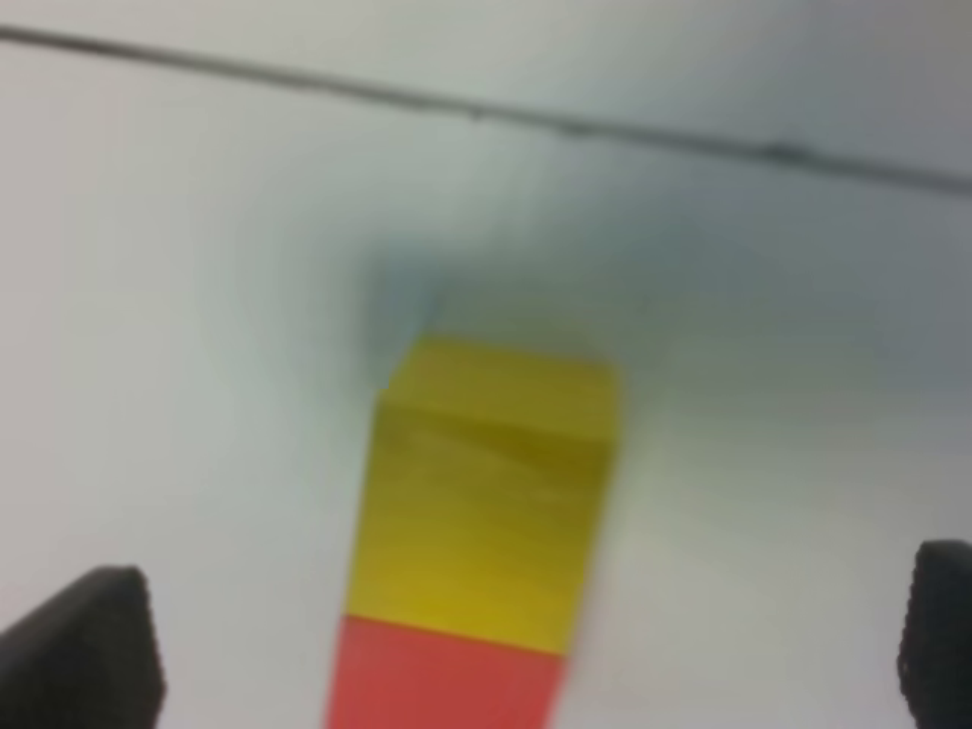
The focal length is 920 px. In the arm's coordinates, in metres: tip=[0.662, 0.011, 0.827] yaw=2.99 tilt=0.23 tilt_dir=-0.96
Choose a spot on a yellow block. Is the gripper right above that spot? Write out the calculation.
Yellow block: pixel (494, 441)
Going straight down, the gripper lands at: (529, 504)
Offset right in the picture ≈ -0.006 m
Offset up in the picture ≈ 0.010 m
Picture right, in the arm's axes = (cos(yaw), sin(yaw)) = (cos(2.99), sin(2.99)) = (-0.989, 0.151)
Picture up, in the arm's axes = (-sin(yaw), cos(yaw)) = (-0.151, -0.989)
Move = offset right · picture right + offset up · picture up = -0.006 · (-0.989, 0.151) + 0.010 · (-0.151, -0.989) = (0.004, -0.011) m
Goal = tip + move = (0.662, 0.011) + (0.004, -0.011) = (0.666, 0.000) m
Length of the move = √(0.004² + (-0.011)²) = 0.012 m
Lined up (within 0.02 m)? 0.012 < 0.02, so yes
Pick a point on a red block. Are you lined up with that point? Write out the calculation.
Red block: pixel (400, 676)
Going straight down, the gripper lands at: (529, 504)
Offset right in the picture ≈ -0.022 m
Offset up in the picture ≈ -0.034 m
Picture right, in the arm's axes = (cos(yaw), sin(yaw)) = (cos(2.99), sin(2.99)) = (-0.989, 0.151)
Picture up, in the arm's axes = (-sin(yaw), cos(yaw)) = (-0.151, -0.989)
Move = offset right · picture right + offset up · picture up = -0.022 · (-0.989, 0.151) + (-0.034) · (-0.151, -0.989) = (0.027, 0.030) m
Goal = tip + move = (0.662, 0.011) + (0.027, 0.030) = (0.689, 0.041) m
Length of the move = √(0.027² + 0.030²) = 0.040 m
Lined up (within 0.02 m)? 0.040 ≥ 0.02, so no
